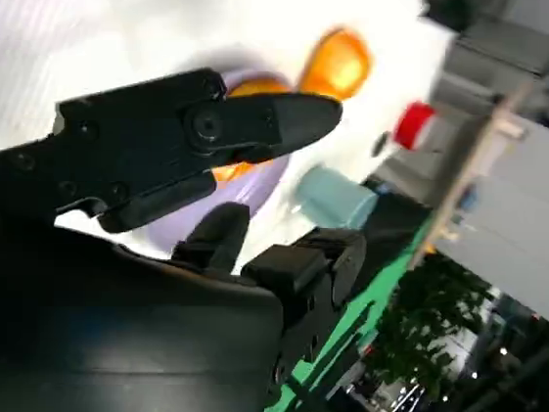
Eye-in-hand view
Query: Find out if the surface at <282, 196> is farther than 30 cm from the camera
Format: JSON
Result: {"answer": true}
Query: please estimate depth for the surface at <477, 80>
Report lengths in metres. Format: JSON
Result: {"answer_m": 1.905}
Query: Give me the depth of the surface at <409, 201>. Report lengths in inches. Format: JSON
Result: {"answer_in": 47.0}
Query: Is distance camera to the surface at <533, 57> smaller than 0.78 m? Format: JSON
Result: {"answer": false}
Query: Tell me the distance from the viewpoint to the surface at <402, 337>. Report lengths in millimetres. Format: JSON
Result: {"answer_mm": 3374}
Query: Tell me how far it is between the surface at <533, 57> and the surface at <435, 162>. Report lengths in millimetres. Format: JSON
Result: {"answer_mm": 681}
